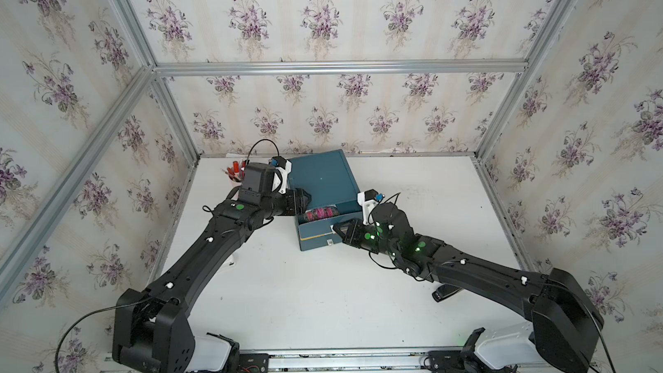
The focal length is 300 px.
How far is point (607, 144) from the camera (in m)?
0.73
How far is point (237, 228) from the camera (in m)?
0.55
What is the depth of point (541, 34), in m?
0.89
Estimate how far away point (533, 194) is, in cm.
99.0
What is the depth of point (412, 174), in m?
1.23
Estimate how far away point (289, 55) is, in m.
0.96
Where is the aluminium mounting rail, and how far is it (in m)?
(457, 369), 0.742 m
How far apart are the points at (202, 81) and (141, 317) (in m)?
0.79
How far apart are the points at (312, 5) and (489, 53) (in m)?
0.58
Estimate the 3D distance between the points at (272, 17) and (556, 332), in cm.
95.4
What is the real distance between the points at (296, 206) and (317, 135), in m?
0.54
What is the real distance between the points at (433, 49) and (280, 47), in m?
0.48
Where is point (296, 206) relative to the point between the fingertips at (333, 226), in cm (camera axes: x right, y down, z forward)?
-9.0, -5.9, -7.6
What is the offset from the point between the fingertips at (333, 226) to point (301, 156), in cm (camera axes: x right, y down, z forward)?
-9.3, -19.4, 11.0
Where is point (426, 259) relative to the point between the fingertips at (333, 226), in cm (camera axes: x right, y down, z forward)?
17.6, 3.3, -21.5
